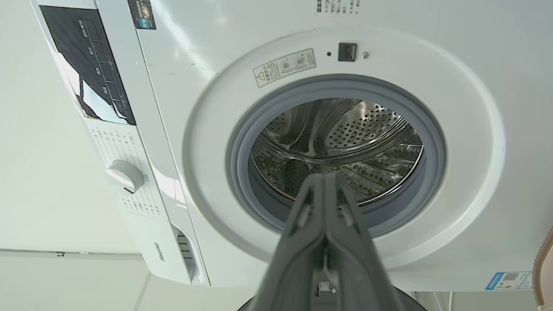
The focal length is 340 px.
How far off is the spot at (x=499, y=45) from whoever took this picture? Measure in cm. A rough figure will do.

36 cm

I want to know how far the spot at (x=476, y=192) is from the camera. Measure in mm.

516 mm

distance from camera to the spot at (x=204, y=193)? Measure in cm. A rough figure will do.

57 cm

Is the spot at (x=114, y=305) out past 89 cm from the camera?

Yes

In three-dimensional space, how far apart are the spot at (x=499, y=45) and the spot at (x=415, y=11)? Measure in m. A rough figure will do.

0.11 m

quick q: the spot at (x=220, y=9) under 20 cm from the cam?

No

